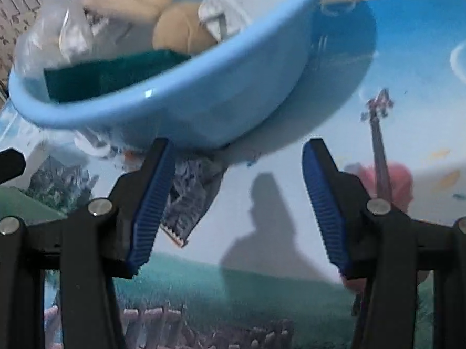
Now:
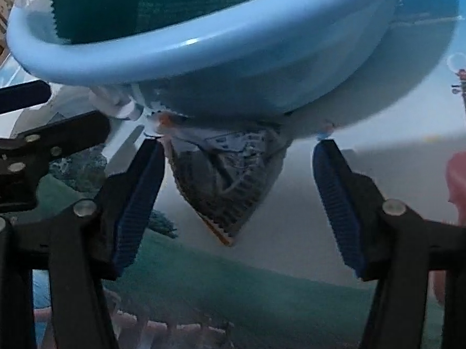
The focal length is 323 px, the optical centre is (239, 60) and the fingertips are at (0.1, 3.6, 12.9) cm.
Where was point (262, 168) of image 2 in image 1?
[201, 186]
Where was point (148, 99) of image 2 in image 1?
[116, 140]
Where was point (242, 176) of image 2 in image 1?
[185, 192]
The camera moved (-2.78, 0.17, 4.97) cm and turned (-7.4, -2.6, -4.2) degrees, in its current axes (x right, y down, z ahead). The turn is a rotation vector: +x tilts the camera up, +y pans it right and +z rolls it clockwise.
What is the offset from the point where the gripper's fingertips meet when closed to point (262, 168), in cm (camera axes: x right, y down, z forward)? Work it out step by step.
In image 1: (201, 186)
Lens distortion: too large to triangulate
Depth ≈ 13.2 cm
Right of the camera ≈ 1.0 cm
Down from the camera ≈ 4.6 cm
Offset = (right, down, depth) - fingertips = (1.0, 4.6, 13.2) - (0.1, 3.6, 12.9) = (0.9, 1.0, 0.3) cm
Between the fingers? yes
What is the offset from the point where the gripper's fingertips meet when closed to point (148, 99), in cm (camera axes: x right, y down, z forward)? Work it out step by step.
In image 1: (116, 140)
Lens distortion: too large to triangulate
Depth ≈ 13.1 cm
Right of the camera = (x - centre x) × depth / focal length = (148 - 239) × 13.1 / 323 = -3.7 cm
Down from the camera = (y - centre y) × depth / focal length = (99 - 60) × 13.1 / 323 = 1.6 cm
Offset = (right, down, depth) - fingertips = (-3.7, 1.6, 13.1) - (0.1, 3.6, 12.9) = (-3.8, -2.0, 0.2) cm
Between the fingers? no
